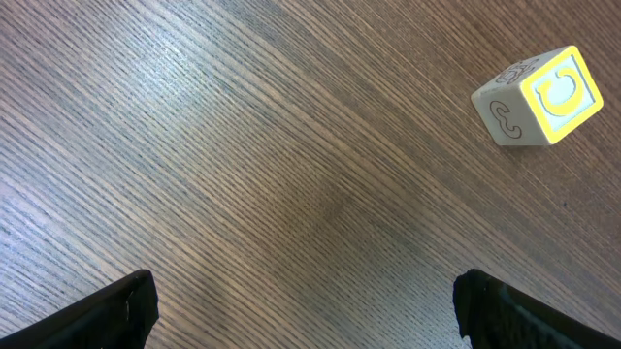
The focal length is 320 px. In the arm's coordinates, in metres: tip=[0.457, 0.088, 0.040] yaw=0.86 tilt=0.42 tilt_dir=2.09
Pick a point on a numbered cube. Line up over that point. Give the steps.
Numbered cube: at (539, 98)
Going straight down, the gripper lands at: (293, 240)
Gap right in the image ≈ 0.098 m
Gap up in the image ≈ 0.064 m
Image right, in the arm's axes = (cos(yaw), sin(yaw)) = (cos(0.86), sin(0.86)) = (0.652, 0.758)
Image up, in the arm's axes = (-sin(yaw), cos(yaw)) = (-0.758, 0.652)
Move = gap right * image right + gap up * image up = 0.098 * (0.652, 0.758) + 0.064 * (-0.758, 0.652) = (0.015, 0.116) m
New position = tip + move = (0.457, 0.088) + (0.015, 0.116) = (0.472, 0.204) m
Length of the move = sqrt(0.015^2 + 0.116^2) = 0.117 m
Lined up already (within 0.02 m)? 0.117 >= 0.02, so no
